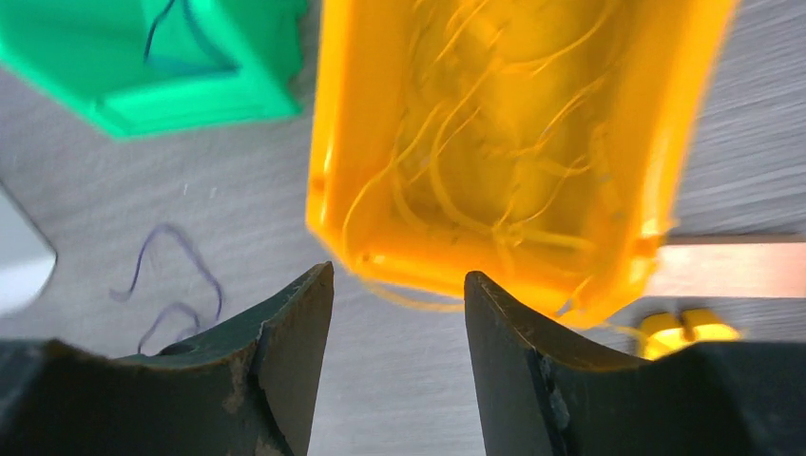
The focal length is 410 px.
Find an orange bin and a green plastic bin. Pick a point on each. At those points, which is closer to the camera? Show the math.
Orange bin: at (508, 106), depth ≈ 19.8 cm
Green plastic bin: at (158, 66), depth ≈ 24.5 cm
Comparison: 19.8 < 24.5
Answer: orange bin
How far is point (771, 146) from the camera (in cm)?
17.7
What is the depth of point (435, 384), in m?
0.25
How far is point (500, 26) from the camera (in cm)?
18.9
